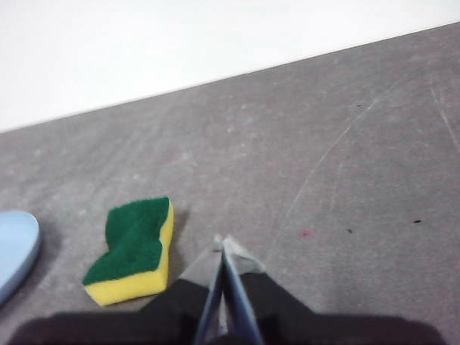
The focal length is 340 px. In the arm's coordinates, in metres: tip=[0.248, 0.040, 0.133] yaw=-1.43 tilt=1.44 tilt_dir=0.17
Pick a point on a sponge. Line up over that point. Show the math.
Sponge: pixel (132, 271)
Going straight down, the gripper lands: below the picture
Error right in the picture ≈ -0.095 m
Error up in the picture ≈ 0.099 m
Picture right, in the arm's axes = (cos(yaw), sin(yaw)) = (cos(-1.43), sin(-1.43)) = (0.140, -0.990)
Picture up, in the arm's axes = (-sin(yaw), cos(yaw)) = (0.990, 0.140)
Move = error right · picture right + error up · picture up = -0.095 · (0.140, -0.990) + 0.099 · (0.990, 0.140) = (0.085, 0.108) m
Goal = tip + move = (0.248, 0.040) + (0.085, 0.108) = (0.333, 0.148) m
Distance to move = √(0.085² + 0.108²) = 0.137 m
Already lined up (within 0.02 m)? 0.137 ≥ 0.02, so no
